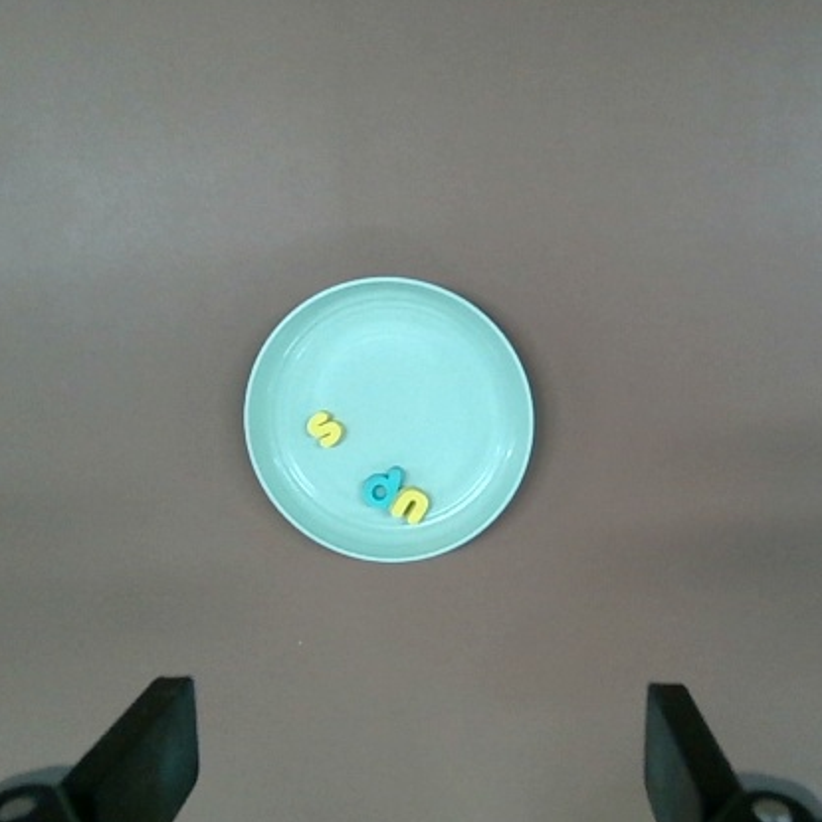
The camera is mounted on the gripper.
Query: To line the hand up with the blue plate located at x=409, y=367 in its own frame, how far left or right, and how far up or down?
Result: left by 34 mm, up by 53 mm
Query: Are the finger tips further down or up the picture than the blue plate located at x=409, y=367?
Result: down
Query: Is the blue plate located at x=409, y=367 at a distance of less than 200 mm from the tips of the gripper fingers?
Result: no
